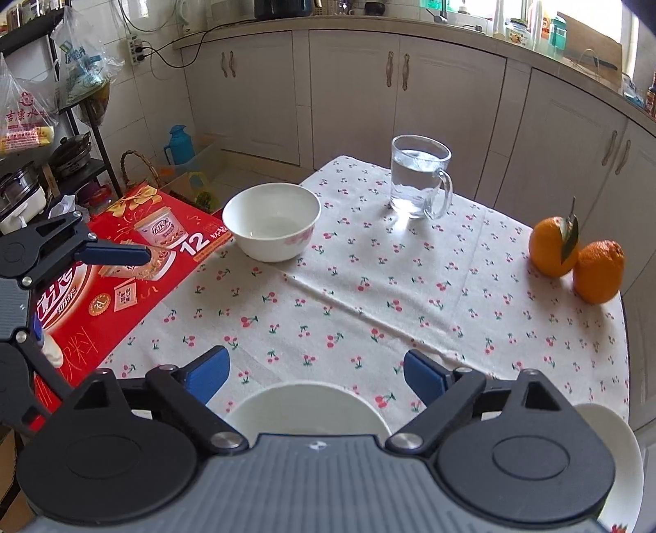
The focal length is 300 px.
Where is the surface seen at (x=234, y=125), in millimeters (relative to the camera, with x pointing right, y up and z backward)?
(-448, 847, -1459)

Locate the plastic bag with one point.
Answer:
[25,119]

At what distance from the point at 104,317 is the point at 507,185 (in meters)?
1.227

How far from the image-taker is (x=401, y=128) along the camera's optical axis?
1034 mm

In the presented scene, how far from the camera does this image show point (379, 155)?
46.12 inches

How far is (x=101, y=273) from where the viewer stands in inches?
15.23

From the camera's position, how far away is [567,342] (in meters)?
0.267

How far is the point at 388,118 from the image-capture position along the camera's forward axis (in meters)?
1.032

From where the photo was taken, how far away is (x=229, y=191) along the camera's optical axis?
1.513 metres

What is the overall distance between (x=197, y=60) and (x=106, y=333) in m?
1.599

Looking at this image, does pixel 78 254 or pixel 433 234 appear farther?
pixel 433 234

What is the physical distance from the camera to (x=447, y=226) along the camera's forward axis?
1.310 ft

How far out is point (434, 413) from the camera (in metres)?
0.066

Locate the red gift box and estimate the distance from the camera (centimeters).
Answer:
(123,279), 37.8 centimeters

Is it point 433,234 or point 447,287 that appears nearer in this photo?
point 447,287

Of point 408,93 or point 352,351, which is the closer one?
point 352,351

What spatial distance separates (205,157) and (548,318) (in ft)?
5.362

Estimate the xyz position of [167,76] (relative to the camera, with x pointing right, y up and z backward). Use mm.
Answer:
(-824, 1135, -1249)

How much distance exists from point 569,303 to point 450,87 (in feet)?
2.849
